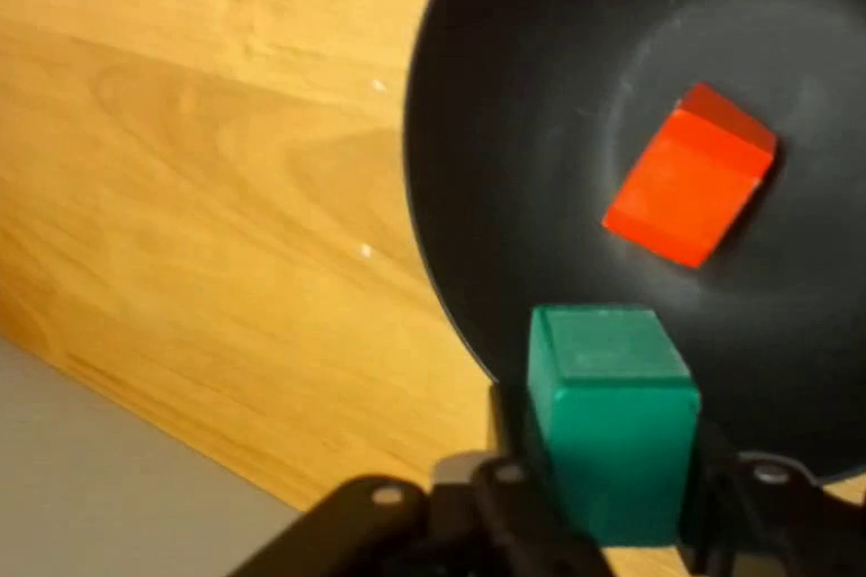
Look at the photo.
Of the orange block located at x=689, y=186 and the green block located at x=626, y=456, the more remote from the camera is the orange block.
To fit around the orange block located at x=689, y=186, the fingers should spread 4.9 centimeters.
The actual distance between the green block located at x=626, y=456 and the orange block located at x=689, y=186 is close to 13.0 centimeters.
